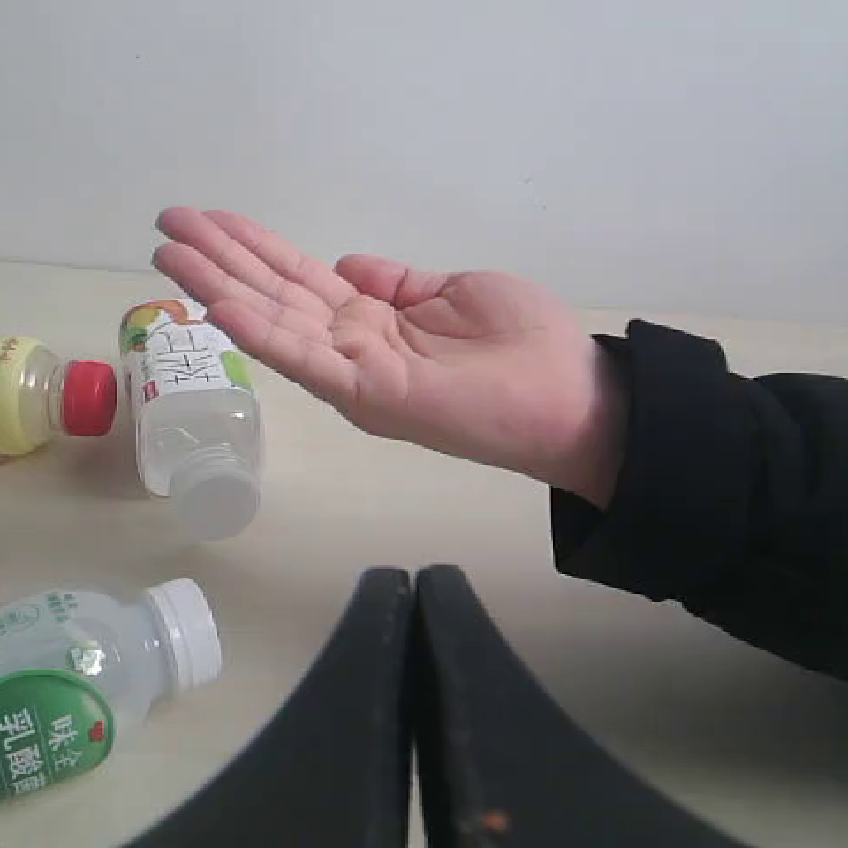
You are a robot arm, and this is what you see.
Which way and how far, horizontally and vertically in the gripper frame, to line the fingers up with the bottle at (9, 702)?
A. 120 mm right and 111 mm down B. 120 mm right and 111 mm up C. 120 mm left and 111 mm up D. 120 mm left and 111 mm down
D
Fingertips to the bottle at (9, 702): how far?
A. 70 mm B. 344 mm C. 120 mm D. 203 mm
D
